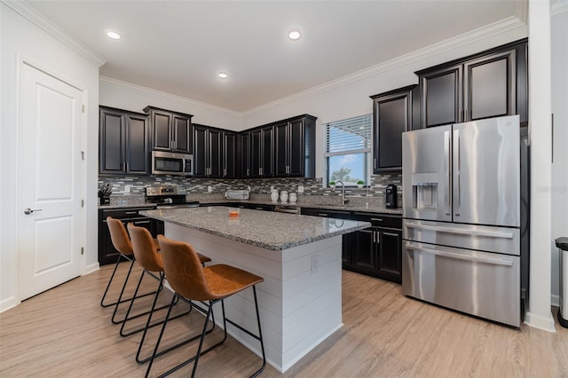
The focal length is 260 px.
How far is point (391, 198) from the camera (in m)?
3.50
